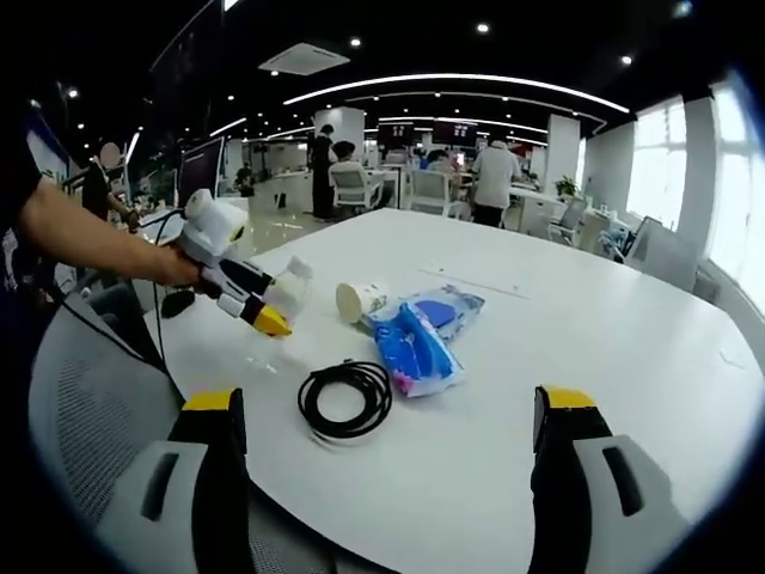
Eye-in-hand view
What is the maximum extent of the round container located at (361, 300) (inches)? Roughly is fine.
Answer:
Roughly 4 in.
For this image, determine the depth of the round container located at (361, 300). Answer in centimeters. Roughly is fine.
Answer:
Roughly 41 cm.
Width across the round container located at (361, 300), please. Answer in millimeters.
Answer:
Roughly 62 mm.
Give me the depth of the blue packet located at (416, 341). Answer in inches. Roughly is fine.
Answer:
Roughly 14 in.
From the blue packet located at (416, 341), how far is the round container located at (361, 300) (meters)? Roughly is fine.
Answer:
Roughly 0.12 m.
